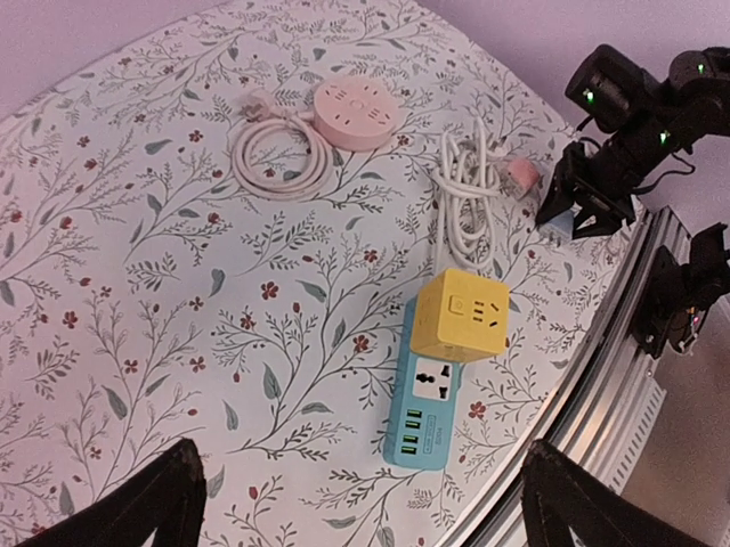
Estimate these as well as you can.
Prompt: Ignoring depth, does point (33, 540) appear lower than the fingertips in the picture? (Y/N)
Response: Y

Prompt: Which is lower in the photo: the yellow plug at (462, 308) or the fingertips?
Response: the fingertips

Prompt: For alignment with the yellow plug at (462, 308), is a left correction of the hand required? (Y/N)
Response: N

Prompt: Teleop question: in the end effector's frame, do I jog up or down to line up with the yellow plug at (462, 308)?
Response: down

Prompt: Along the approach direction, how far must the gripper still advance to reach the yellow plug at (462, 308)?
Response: 181 mm

